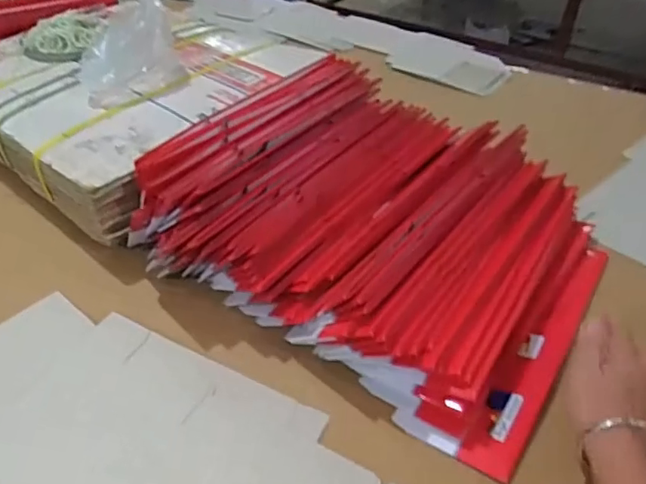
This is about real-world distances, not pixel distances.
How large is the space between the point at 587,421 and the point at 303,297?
270mm

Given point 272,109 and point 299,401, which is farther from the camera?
point 272,109

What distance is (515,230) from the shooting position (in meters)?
0.61

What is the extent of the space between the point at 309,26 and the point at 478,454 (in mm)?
1023

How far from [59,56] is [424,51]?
0.67m

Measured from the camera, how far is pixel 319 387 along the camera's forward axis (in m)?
0.55

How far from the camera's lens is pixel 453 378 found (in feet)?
1.60

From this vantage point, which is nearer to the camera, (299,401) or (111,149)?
(299,401)

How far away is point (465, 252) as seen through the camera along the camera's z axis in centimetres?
56.7

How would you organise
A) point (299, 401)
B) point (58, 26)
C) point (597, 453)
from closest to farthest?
1. point (597, 453)
2. point (299, 401)
3. point (58, 26)

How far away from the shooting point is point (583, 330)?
51.8 cm

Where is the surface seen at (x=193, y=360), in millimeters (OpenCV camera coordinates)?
(-131, 120, 559)

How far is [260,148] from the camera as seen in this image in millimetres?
640

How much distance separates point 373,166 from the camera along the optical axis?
0.66 m

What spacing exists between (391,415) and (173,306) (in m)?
0.27

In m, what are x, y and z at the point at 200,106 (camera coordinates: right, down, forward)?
(-0.164, -0.180, 0.744)

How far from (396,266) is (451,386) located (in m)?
0.12

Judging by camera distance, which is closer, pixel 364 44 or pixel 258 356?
pixel 258 356

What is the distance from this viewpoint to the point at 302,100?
0.70m

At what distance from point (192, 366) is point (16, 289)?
254mm

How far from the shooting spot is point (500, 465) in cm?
48.8

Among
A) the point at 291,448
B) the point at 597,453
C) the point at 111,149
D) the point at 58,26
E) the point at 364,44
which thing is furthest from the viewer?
the point at 364,44

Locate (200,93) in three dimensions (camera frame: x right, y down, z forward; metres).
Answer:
(-0.169, -0.204, 0.767)
